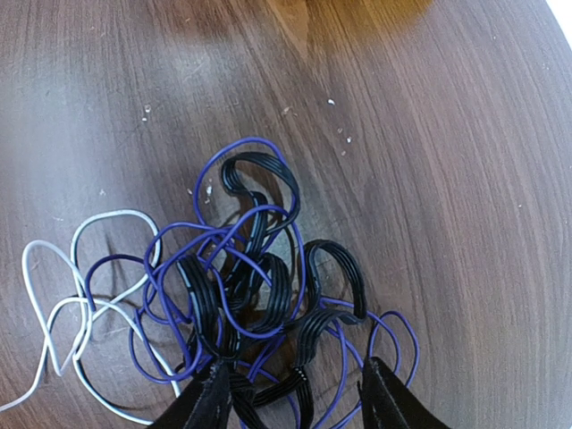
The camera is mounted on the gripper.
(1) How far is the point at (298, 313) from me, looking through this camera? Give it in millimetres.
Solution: 133 mm
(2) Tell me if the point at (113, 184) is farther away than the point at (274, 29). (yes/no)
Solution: no
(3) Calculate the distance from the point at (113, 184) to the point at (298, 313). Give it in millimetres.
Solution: 102 mm
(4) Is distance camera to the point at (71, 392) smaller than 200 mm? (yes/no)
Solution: yes
